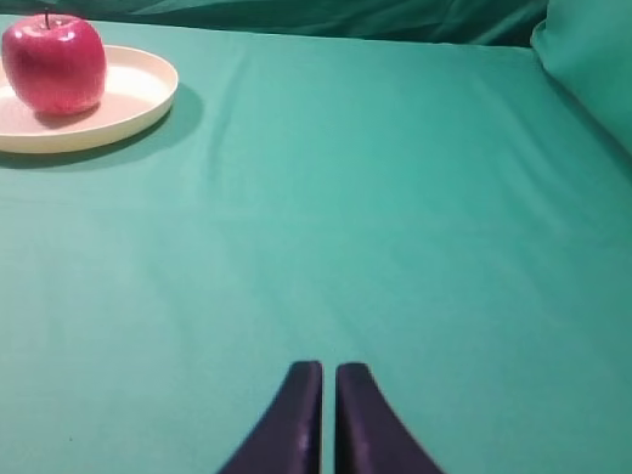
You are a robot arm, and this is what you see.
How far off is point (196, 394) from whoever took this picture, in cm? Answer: I'd estimate 28.4 cm.
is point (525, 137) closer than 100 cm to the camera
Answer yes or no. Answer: yes
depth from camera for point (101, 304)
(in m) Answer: The camera is 0.330 m from point (101, 304).
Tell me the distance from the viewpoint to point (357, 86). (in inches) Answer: Maybe 22.3 in.
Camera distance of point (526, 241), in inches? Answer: Approximately 15.1 in.
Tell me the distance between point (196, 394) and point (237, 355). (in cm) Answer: They're about 2.9 cm apart.
